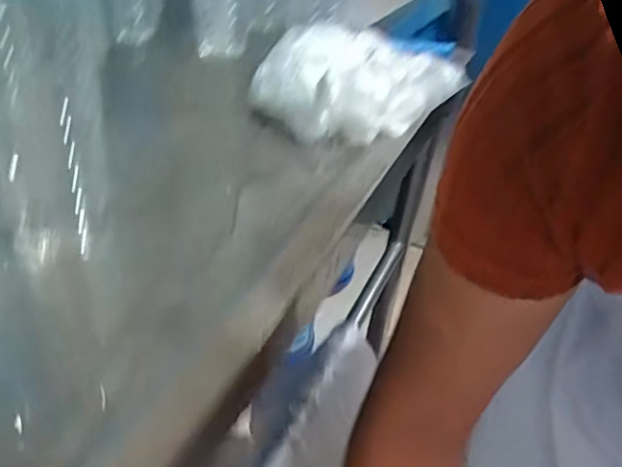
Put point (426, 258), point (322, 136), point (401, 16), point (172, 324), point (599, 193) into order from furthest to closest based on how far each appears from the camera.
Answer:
1. point (401, 16)
2. point (322, 136)
3. point (426, 258)
4. point (172, 324)
5. point (599, 193)

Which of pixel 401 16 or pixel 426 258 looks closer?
pixel 426 258

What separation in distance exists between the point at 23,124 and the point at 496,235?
507mm

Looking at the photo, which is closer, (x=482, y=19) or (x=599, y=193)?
(x=599, y=193)

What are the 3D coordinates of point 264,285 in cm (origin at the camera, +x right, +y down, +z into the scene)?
(-2.8, 3.1, 34.0)

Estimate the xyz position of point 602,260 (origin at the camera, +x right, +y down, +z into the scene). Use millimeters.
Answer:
(130, 12, 255)

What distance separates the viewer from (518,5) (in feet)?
4.547

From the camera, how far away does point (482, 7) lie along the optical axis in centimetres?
137.9

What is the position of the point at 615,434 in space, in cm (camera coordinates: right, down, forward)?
(31.1, 20.5, 58.1)

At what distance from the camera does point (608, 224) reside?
0.240 meters

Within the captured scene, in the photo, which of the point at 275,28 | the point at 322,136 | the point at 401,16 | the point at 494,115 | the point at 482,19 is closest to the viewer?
the point at 494,115

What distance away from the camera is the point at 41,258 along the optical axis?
13.57 inches

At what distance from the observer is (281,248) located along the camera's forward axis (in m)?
0.368

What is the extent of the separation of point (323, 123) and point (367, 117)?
38mm

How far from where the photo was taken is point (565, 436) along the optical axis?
60.2 cm

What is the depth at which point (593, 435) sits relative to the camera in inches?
23.32

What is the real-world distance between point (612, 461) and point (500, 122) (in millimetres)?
484

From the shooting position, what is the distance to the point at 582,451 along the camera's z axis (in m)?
0.594

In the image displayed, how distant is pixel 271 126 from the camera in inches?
20.32

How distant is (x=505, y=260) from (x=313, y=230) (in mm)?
139

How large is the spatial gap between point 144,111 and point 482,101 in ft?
1.538

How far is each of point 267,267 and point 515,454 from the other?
16.61 inches

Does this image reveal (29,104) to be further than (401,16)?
No
